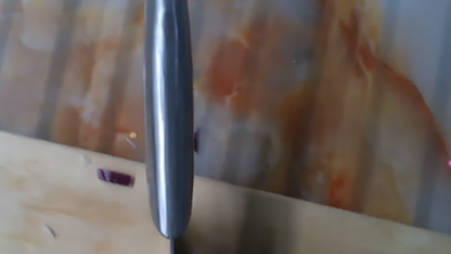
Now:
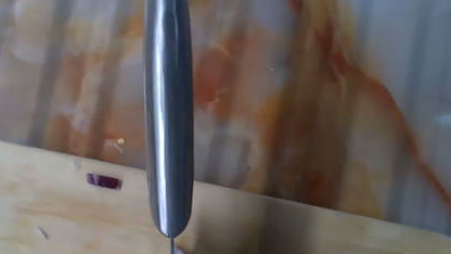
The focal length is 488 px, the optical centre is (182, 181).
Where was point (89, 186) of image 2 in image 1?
[100, 182]
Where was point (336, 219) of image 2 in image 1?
[361, 223]
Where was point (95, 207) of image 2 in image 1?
[106, 206]
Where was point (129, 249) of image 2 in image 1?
[141, 250]
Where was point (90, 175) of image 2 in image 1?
[101, 170]
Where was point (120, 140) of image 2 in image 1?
[132, 134]
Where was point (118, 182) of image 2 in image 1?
[130, 179]
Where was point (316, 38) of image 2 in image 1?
[342, 30]
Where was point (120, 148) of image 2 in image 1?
[133, 142]
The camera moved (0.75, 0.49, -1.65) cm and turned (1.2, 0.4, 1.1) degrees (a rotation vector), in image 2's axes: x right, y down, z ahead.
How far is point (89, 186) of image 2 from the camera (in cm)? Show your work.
In image 1: (100, 182)
Lens distortion: small
With the camera's turn undone = (100, 182) rotated by (-1.2, -0.4, -1.1) degrees = (97, 194)
Shift in x = 97 - 89 = 8 px, too small to triangulate
Depth by eye: about 30.2 cm
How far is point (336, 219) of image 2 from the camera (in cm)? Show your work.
In image 1: (361, 223)
Lens distortion: small
With the camera's turn undone = (361, 223) rotated by (-1.2, -0.4, -1.1) degrees = (358, 230)
Shift in x = 358 - 336 = 22 px
Pixels from centre = 358 - 182 = 176 px
Depth = (focal length * move right - pixels from centre * move ahead) / shift = (488 * 0.75 - 176 * (-1.65)) / 22 = (366 - (-290.4)) / 22 = 656.4 / 22 = 29.8 cm
